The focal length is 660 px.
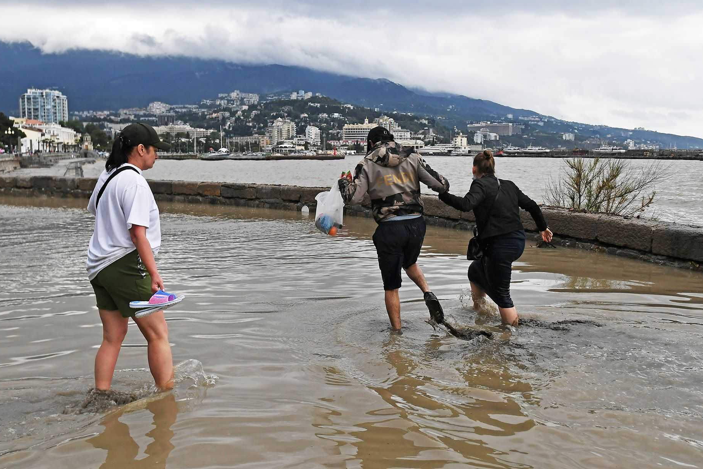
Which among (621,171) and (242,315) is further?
(621,171)

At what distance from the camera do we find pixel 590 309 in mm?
6507

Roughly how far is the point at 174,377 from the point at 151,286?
81cm

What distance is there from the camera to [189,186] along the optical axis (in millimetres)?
21495

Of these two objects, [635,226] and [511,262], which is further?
[635,226]

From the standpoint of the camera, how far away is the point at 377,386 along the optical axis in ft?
14.2

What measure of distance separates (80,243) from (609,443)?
1006 centimetres

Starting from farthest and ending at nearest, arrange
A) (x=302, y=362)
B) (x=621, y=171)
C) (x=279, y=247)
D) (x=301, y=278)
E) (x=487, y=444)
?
(x=621, y=171) → (x=279, y=247) → (x=301, y=278) → (x=302, y=362) → (x=487, y=444)

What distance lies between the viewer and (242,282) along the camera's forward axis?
796 cm

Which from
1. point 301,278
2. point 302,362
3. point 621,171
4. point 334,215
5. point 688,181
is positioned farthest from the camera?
point 688,181

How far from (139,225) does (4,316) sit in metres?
3.45

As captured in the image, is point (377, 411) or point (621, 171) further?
point (621, 171)

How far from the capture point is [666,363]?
477cm

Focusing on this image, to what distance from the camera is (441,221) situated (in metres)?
13.6

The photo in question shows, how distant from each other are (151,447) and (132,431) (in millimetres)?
253

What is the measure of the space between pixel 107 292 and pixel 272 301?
10.3 feet

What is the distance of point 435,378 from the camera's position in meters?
4.49

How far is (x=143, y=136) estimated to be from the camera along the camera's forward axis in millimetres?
3814

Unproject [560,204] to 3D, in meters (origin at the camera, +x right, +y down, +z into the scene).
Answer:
(4.44, -0.64, 13.99)

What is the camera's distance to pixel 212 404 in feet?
13.1

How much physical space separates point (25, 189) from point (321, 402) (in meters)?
23.7

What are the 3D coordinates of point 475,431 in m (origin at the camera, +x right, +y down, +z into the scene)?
(0.67, 1.07, 3.62)

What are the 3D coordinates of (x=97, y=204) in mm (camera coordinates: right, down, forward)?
(-1444, -171, 3791)
